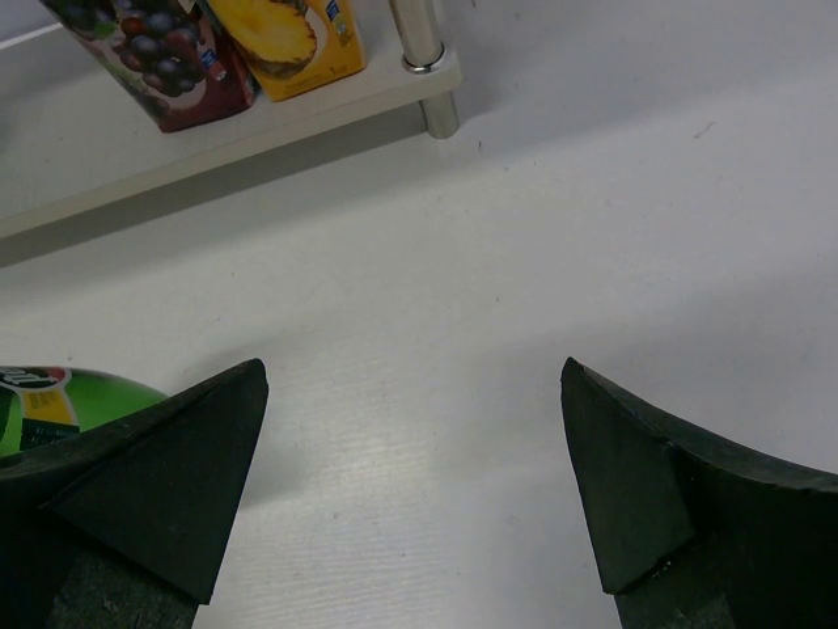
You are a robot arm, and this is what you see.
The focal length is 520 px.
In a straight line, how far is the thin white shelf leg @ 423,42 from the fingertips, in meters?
Roughly 0.245 m.

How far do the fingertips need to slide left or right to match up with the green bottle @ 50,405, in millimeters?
That's 164 mm left.

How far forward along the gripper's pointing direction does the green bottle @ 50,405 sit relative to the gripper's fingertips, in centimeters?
About 3.0 cm along the axis.

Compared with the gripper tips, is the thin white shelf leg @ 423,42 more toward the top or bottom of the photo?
The thin white shelf leg @ 423,42 is closer to the top edge than the gripper tips.

